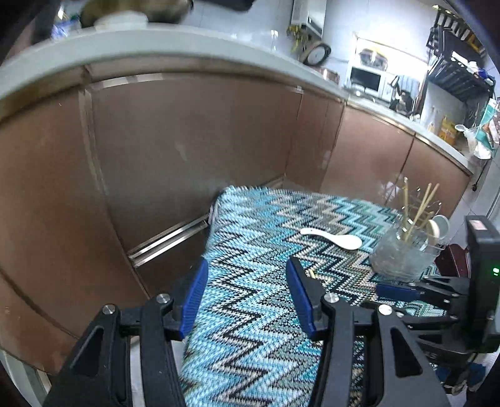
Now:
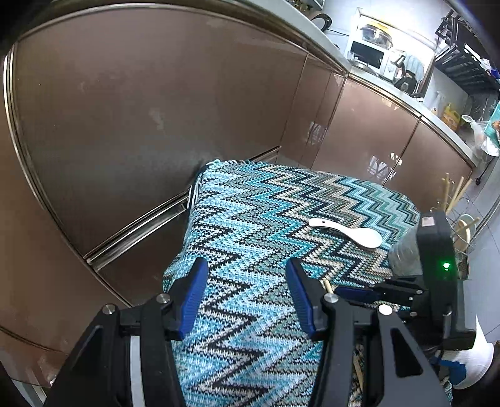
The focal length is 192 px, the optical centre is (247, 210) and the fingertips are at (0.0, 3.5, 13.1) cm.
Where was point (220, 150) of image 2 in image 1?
[234, 178]
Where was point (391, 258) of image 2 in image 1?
[371, 258]
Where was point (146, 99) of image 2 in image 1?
[171, 140]
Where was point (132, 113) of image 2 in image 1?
[161, 150]
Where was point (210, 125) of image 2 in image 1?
[226, 159]
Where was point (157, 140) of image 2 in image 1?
[183, 169]
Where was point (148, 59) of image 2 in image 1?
[170, 112]
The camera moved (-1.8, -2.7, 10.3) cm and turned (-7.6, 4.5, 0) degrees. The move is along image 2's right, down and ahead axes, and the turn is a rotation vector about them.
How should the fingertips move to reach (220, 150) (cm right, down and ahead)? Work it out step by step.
Same point in image 1: (234, 178)
Lens distortion: small
Without the rotation = (234, 178) rotated by (7.6, -4.5, 0) degrees = (218, 151)
Parallax in x = 218 − 220 = -2 px, too small to triangulate
Depth by eye ≈ 34.8 cm
Right of the camera ≈ -5.1 cm
Down from the camera ≈ -11.4 cm
From the fingertips = (right, down, depth) − fingertips = (-5.1, -11.4, 34.8) − (0.0, 3.5, 13.1) = (-5.1, -14.9, 21.7) cm
Between the fingers? no
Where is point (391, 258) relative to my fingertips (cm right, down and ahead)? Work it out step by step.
Same point in image 1: (371, 258)
Lens distortion: too large to triangulate
Depth by eye ≈ 24.6 cm
Right of the camera ≈ 24.0 cm
Down from the camera ≈ 7.9 cm
From the fingertips = (right, down, depth) − fingertips = (24.0, 7.9, 24.6) − (0.0, 3.5, 13.1) = (24.0, 4.4, 11.5) cm
Between the fingers? no
